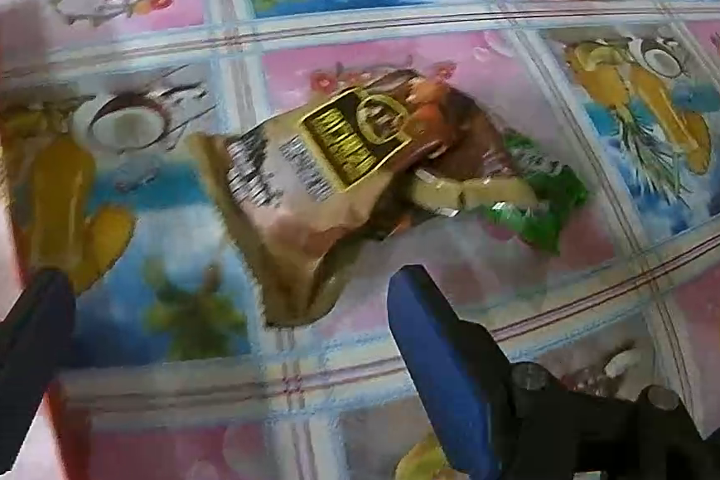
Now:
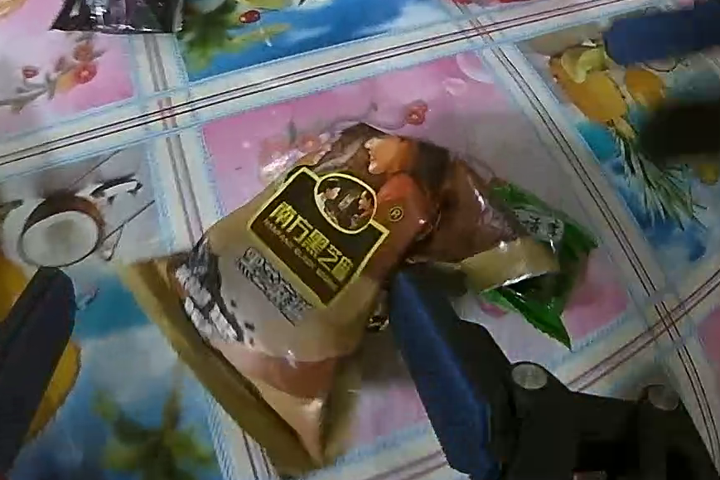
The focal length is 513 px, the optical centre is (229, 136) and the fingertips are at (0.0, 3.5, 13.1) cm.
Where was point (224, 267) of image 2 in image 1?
[270, 149]
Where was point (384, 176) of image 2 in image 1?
[419, 104]
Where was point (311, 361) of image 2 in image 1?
[324, 227]
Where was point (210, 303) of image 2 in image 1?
[251, 174]
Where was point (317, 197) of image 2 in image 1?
[360, 111]
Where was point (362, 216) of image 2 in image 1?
[392, 131]
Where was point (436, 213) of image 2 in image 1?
[452, 140]
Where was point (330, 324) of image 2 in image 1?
[346, 202]
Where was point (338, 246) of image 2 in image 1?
[368, 149]
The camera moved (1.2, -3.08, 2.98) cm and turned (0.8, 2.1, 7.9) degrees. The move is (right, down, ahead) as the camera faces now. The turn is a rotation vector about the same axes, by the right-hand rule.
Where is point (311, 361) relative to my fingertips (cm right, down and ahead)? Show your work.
Same point in image 1: (324, 227)
Lens distortion: too large to triangulate
Depth by eye: about 11.8 cm
Right of the camera: about 2.0 cm
Down from the camera: about 5.6 cm
From the fingertips = (right, down, depth) - fingertips = (2.0, 5.6, 11.8) - (0.0, 3.5, 13.1) = (2.0, 2.1, -1.3) cm
Between the fingers? maybe
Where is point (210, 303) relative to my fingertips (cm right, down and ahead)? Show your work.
Same point in image 1: (251, 174)
Lens distortion: small
Without the rotation = (251, 174) rotated by (-0.8, -2.1, -7.9) degrees = (238, 179)
Shift in y = 179 - 303 = -124 px
Pixels from centre = 179 - 136 = 43 px
Depth = (focal length * move down - pixels from centre * move ahead) / shift = (513 * (-3.08) - 43 * 2.98) / (-124) = (-1580.04 - 128.14) / (-124) = -1708.18 / (-124) = 13.8 cm
Right of the camera: about -0.6 cm
Down from the camera: about 4.7 cm
From the fingertips = (right, down, depth) - fingertips = (-0.6, 4.7, 13.8) - (0.0, 3.5, 13.1) = (-0.6, 1.2, 0.7) cm
Between the fingers? maybe
